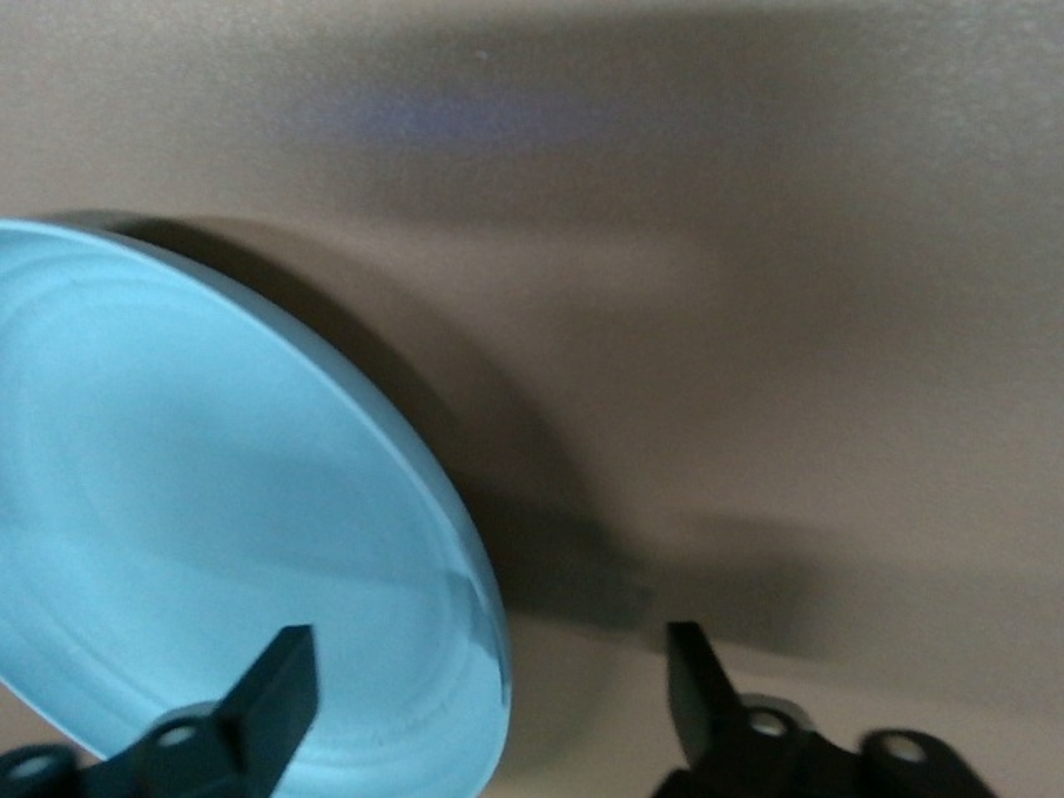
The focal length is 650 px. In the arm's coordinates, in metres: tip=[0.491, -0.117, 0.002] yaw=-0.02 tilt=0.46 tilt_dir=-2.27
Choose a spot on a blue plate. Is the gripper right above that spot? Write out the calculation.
Blue plate: pixel (211, 486)
Going straight down, the gripper lands at: (496, 629)
Error right in the picture ≈ -0.085 m
Error up in the picture ≈ 0.025 m
Picture right, in the arm's axes = (cos(yaw), sin(yaw)) = (cos(-0.02), sin(-0.02)) = (1.000, -0.020)
Picture up, in the arm's axes = (-sin(yaw), cos(yaw)) = (0.020, 1.000)
Move = error right · picture right + error up · picture up = -0.085 · (1.000, -0.020) + 0.025 · (0.020, 1.000) = (-0.085, 0.027) m
Goal = tip + move = (0.491, -0.117) + (-0.085, 0.027) = (0.406, -0.090) m
Length of the move = √((-0.085)² + 0.027²) = 0.089 m
Lined up (within 0.02 m)? 0.089 ≥ 0.02, so no
